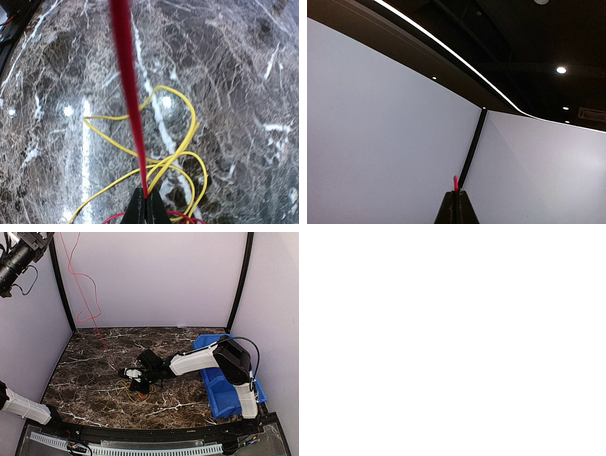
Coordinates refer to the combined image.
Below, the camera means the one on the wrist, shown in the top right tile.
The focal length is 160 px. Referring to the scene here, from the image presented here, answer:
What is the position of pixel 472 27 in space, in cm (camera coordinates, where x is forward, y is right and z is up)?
(261.1, 35.1, 154.6)

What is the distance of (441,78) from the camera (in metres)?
3.456

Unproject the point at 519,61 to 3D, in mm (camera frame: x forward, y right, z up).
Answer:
(2837, 1308, 1002)

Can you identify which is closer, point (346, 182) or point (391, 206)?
point (346, 182)

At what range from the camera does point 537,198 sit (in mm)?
697

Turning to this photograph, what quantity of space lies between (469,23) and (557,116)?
360.0 centimetres

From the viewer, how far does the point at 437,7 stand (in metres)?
2.306

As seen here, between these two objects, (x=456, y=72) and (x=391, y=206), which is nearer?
(x=391, y=206)

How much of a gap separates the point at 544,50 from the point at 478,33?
4.046 ft

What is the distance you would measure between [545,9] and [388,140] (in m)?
2.267

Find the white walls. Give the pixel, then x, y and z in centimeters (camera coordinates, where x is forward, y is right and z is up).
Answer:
(377, 140), at (61.2, -31.4, -11.7)

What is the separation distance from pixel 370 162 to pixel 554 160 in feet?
2.935

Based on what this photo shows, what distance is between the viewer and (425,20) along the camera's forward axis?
2323 mm

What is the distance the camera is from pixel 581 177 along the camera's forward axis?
0.579m

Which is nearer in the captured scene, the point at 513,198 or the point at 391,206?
the point at 391,206

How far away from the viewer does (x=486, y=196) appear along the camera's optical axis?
90.4 centimetres

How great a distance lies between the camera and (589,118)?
3.059 metres

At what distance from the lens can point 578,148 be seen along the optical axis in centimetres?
63.5
